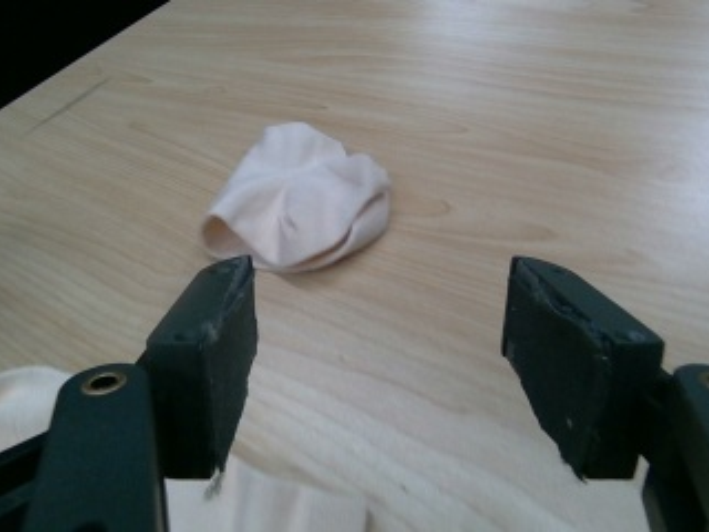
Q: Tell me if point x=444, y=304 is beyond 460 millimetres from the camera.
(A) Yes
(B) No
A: (B) No
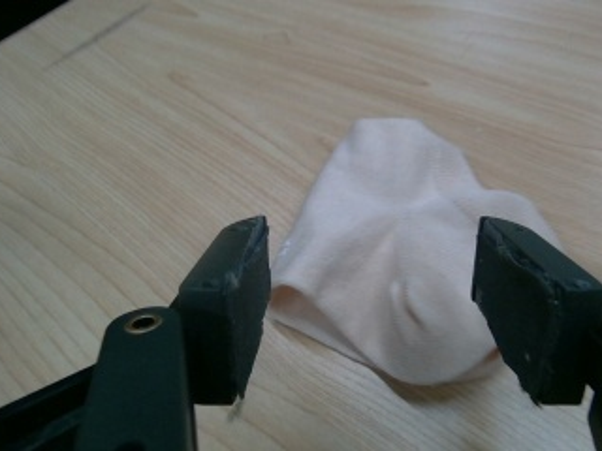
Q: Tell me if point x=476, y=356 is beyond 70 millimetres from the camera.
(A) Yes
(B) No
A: (A) Yes
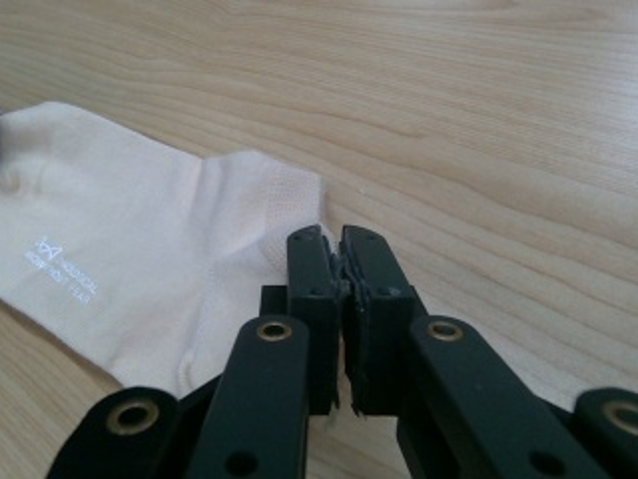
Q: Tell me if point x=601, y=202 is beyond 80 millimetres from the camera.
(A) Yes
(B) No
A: (A) Yes
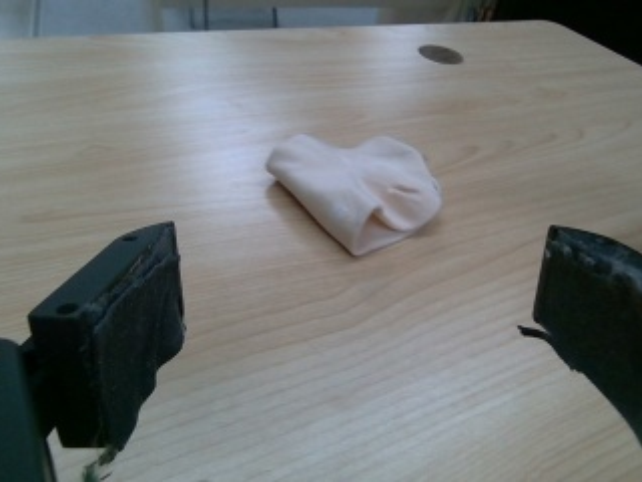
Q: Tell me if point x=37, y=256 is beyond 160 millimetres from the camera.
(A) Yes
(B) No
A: (A) Yes
